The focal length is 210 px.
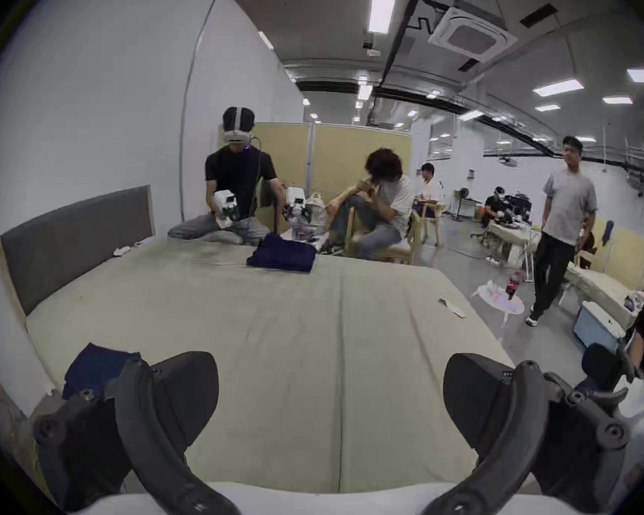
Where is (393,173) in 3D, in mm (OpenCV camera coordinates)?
(518, -610, 1419)

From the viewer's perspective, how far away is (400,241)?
5.280 feet

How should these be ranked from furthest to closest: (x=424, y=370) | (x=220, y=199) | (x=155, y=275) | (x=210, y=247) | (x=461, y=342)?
1. (x=210, y=247)
2. (x=220, y=199)
3. (x=155, y=275)
4. (x=461, y=342)
5. (x=424, y=370)

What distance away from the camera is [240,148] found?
1.19m

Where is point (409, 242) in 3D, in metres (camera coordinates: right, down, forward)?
(0.727, -0.122, 1.697)

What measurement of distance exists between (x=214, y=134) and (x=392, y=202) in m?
1.94

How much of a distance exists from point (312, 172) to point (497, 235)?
3.69 metres

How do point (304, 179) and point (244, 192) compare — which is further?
point (304, 179)

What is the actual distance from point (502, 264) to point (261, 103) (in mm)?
4729

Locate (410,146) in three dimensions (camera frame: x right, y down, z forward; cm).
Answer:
(83.7, -105.4, 175.2)

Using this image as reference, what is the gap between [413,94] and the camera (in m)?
5.04

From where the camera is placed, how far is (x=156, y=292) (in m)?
0.70

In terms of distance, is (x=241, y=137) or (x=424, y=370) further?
(x=241, y=137)

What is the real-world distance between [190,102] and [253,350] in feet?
6.84

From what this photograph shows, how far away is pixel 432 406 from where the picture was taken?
15.33 inches

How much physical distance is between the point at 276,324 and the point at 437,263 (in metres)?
2.52

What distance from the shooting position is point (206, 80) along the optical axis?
1.43m

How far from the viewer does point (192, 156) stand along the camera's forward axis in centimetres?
164.1

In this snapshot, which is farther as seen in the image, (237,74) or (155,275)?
(237,74)

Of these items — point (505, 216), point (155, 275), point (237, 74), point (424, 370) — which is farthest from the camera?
point (505, 216)

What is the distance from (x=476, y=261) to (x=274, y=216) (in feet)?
9.66

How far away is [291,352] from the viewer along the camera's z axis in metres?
0.55

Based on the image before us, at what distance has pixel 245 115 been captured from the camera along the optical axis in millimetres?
1028
